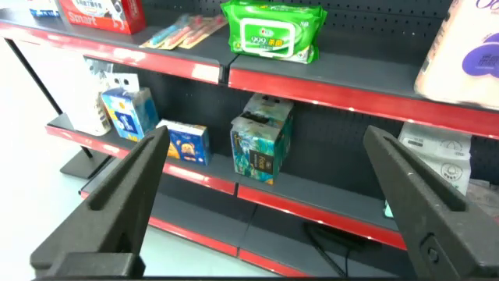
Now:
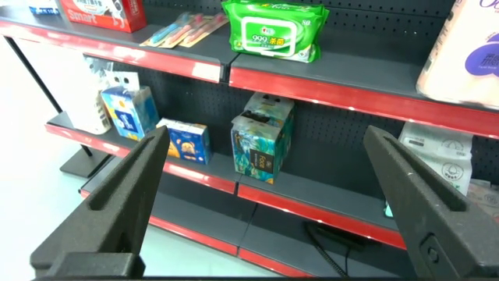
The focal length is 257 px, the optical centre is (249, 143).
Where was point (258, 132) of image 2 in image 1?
[258, 133]
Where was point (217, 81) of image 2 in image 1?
[216, 82]
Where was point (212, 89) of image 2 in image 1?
[212, 90]
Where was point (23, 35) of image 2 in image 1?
[23, 37]
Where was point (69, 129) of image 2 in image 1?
[69, 131]
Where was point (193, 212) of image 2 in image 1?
[193, 213]
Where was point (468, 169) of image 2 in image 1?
[467, 169]
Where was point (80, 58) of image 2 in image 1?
[81, 59]
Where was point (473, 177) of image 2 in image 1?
[472, 177]
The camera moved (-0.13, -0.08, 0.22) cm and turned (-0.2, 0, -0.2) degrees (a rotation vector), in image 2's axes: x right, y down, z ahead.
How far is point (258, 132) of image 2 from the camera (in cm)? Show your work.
In image 1: (258, 133)
Lens distortion: small
With the camera's turn undone = (258, 133) rotated by (0.2, 0, 0.2) degrees = (258, 132)
Disparity in x = 258 - 258 = 0 px, too small to triangulate
Depth by eye ~ 68.3 cm
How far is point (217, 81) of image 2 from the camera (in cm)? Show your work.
In image 1: (216, 82)
Lens distortion: small
With the camera's turn undone = (216, 82) rotated by (0.2, 0, 0.2) degrees = (216, 81)
Disparity in x = 216 - 217 = -1 px, too small to triangulate
Depth by eye ~ 54.9 cm
